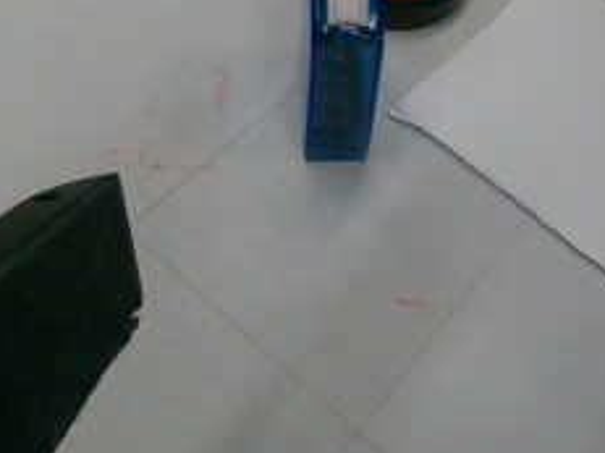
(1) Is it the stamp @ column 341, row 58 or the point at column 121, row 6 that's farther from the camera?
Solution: point at column 121, row 6
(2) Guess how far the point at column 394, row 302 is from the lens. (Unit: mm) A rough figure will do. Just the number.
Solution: 170
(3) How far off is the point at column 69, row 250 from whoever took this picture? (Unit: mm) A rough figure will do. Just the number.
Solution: 78
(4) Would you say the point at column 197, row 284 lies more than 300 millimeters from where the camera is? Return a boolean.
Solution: False
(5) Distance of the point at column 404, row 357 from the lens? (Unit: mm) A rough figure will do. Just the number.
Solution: 162
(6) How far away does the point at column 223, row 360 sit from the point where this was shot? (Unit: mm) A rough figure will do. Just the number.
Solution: 163
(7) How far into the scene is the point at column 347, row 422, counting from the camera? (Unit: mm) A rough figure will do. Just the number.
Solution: 154
